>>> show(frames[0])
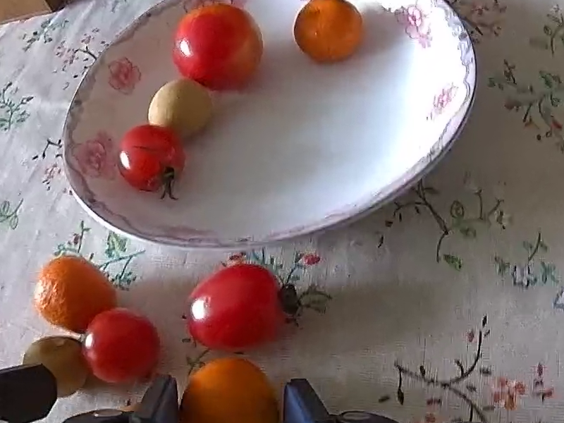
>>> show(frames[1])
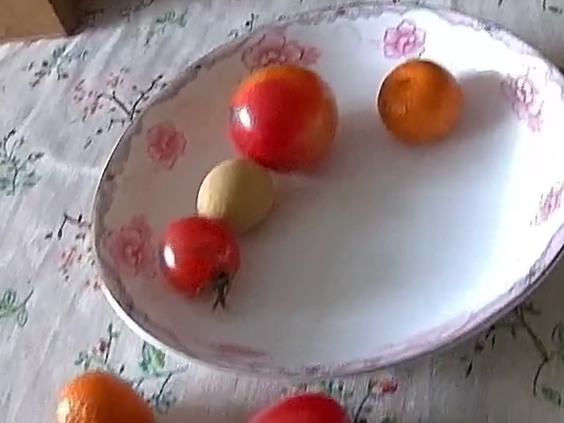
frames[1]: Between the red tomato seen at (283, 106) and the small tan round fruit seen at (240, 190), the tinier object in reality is the small tan round fruit.
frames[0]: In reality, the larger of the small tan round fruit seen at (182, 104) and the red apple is the red apple.
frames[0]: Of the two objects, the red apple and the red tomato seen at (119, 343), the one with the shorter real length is the red tomato.
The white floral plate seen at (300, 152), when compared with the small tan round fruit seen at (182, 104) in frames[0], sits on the right.
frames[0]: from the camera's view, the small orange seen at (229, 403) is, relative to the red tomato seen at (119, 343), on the right.
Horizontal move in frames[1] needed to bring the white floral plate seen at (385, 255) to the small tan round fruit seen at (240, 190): left.
